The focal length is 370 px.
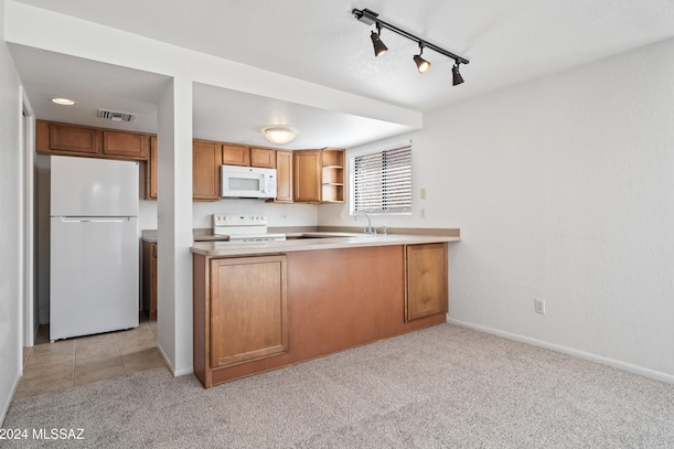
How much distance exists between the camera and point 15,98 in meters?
2.50

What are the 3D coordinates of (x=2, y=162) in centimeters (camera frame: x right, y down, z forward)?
(-182, -34, 205)

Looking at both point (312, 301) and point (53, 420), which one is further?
point (312, 301)

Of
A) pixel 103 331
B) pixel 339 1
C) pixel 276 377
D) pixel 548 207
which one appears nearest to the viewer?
pixel 339 1

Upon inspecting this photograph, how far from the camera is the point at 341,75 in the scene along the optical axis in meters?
3.05

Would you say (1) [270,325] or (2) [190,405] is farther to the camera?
(1) [270,325]

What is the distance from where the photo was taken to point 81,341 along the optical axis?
3454 millimetres

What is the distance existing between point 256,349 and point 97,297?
205 centimetres

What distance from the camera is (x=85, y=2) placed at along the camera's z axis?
2.06m

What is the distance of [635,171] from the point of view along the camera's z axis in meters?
2.56

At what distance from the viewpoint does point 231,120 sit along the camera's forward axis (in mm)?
3732

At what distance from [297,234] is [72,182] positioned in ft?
8.92

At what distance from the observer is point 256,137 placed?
4.55 meters

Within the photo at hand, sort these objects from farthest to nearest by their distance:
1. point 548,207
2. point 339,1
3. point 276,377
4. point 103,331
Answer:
point 103,331 > point 548,207 > point 276,377 > point 339,1

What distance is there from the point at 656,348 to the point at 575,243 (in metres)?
0.84

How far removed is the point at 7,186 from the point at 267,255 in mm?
1549

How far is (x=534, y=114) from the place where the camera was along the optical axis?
3118 millimetres

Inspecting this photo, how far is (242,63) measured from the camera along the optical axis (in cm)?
284

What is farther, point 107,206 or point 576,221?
point 107,206

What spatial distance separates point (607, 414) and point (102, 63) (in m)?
3.58

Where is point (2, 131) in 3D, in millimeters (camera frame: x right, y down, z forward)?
(-1819, -505, 2045)

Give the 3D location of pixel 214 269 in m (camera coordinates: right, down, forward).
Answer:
(-0.78, 0.29, 2.39)

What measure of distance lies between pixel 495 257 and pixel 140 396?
3.00 meters
